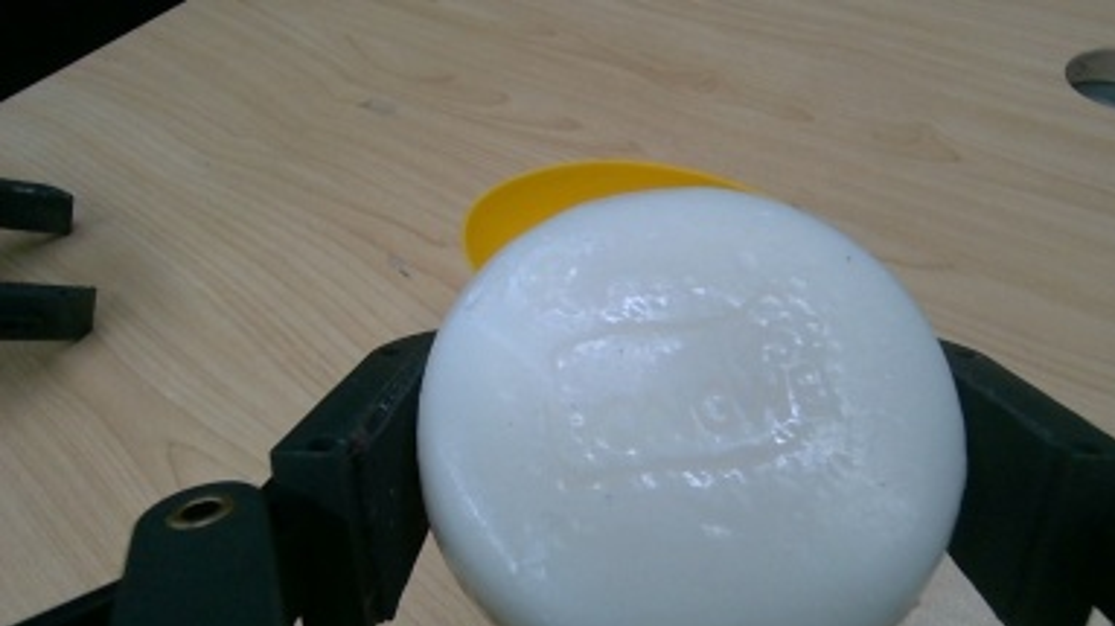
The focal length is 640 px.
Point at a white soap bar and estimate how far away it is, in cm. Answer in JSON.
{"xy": [691, 429], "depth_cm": 6.9}
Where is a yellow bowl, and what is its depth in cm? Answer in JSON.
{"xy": [542, 193], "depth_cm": 21.4}
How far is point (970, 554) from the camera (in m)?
0.08
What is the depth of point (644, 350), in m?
0.07
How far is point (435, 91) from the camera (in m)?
0.34
